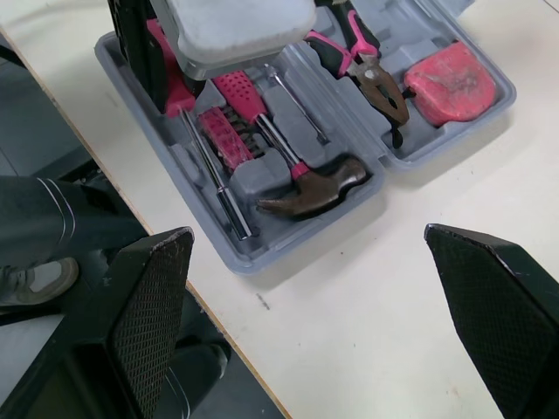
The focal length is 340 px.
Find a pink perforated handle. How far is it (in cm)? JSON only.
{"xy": [236, 86], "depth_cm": 23.8}
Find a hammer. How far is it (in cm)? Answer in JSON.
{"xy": [320, 192], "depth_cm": 22.2}
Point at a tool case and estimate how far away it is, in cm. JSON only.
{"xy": [412, 30], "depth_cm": 27.1}
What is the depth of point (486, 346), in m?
0.075
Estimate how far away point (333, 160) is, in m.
0.231
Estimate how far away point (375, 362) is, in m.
0.211
